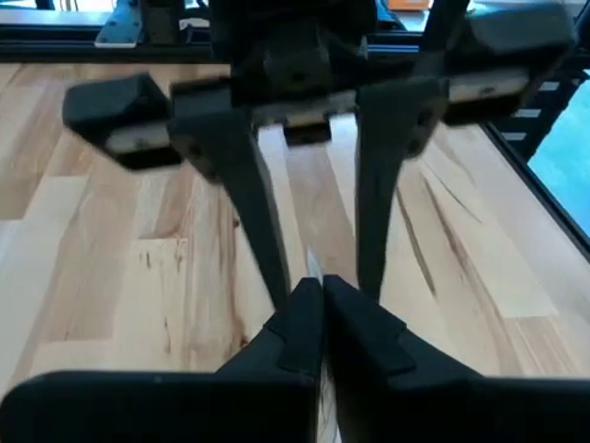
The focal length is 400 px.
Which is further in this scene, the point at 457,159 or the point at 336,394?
the point at 457,159

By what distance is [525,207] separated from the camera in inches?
14.56

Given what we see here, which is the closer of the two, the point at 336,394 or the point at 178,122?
the point at 336,394

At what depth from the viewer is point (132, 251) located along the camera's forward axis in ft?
0.956

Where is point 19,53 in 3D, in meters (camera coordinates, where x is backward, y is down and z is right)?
(-0.475, -0.210, -0.345)

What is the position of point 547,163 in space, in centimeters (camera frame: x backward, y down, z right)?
(-172.6, -24.5, 105.9)

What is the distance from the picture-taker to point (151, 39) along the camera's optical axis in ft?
1.617

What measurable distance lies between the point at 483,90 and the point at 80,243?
0.916 feet

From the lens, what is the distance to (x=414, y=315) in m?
0.278

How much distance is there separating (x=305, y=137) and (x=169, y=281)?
15.2 cm

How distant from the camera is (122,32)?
0.506 meters

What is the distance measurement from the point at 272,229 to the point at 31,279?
0.709ft

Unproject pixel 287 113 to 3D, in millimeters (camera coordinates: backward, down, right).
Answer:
(-163, -44, -4)

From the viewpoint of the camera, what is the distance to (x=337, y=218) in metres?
0.337

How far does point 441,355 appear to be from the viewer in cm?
6.4

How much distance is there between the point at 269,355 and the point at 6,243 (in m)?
0.307

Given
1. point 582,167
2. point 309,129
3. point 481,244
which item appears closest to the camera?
point 309,129

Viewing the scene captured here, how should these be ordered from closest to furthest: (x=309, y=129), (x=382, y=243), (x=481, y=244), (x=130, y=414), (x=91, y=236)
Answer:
1. (x=130, y=414)
2. (x=382, y=243)
3. (x=309, y=129)
4. (x=91, y=236)
5. (x=481, y=244)

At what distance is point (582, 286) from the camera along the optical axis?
312 mm

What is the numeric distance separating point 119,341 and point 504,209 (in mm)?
333

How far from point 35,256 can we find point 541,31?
320mm

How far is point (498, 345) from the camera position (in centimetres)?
26.9
